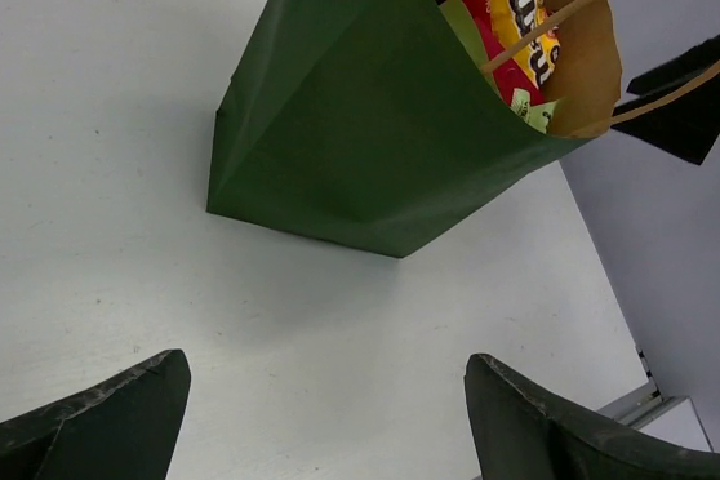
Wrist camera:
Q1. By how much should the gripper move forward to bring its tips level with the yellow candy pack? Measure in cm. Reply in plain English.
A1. The gripper's remaining advance to be level with the yellow candy pack is 26.6cm.

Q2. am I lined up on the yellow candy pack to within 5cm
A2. no

